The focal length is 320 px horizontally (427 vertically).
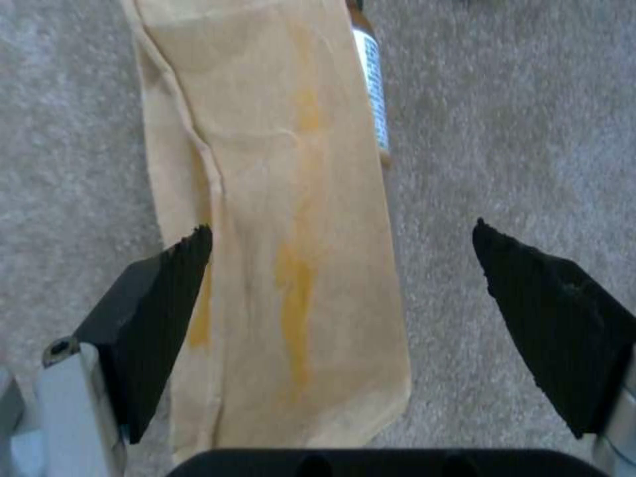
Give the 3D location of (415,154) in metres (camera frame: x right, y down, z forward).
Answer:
(0.065, -0.043, 0.219)

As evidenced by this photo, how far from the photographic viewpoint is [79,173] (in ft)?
0.552

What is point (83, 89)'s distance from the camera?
0.171 metres

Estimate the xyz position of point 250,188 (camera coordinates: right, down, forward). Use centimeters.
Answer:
(-3.1, -1.7, 14.4)

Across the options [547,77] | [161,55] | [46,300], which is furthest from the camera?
[547,77]

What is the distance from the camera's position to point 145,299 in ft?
0.268

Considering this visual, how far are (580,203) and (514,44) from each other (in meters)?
0.109

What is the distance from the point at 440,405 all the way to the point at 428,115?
0.147 metres

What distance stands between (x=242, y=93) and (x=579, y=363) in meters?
0.133

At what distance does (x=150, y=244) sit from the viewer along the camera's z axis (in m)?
0.177

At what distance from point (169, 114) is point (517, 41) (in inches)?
10.11

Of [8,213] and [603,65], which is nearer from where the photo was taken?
[8,213]

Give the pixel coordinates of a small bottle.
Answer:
(371, 86)

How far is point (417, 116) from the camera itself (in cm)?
22.1

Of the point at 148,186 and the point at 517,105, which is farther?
the point at 517,105

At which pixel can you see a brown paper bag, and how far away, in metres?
(277,198), 0.145 metres

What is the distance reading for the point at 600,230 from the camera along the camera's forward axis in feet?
0.855

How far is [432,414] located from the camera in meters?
0.210

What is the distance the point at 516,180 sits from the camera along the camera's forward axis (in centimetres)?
24.1
